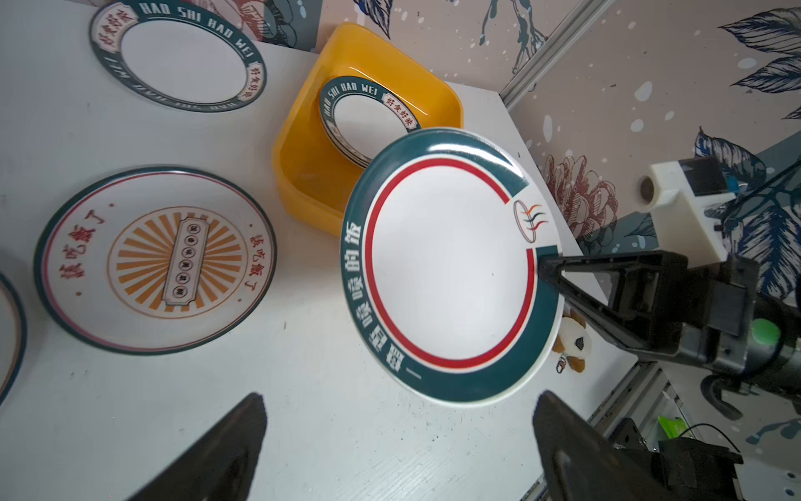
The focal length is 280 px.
How far is the yellow plastic bin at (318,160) in front of your fingers, counting only the direction they point?
a) 11.7 centimeters
b) 6.7 centimeters
c) 35.6 centimeters
d) 20.4 centimeters
c
Tool tip moves 30 centimeters along its heading. Still short of the thin-ringed plate at (449,232) afterwards?
a) No
b) Yes
a
I need to line up with the thin-ringed plate at (449,232). How far sideways?
a) right by 4.0 centimeters
b) left by 4.0 centimeters
a
quick check: the yellow plastic bin left or right of the tool tip
a) right
b) left
b
In the end effector frame, what up/down move lines me up with the yellow plastic bin in cm?
up by 0.6 centimeters
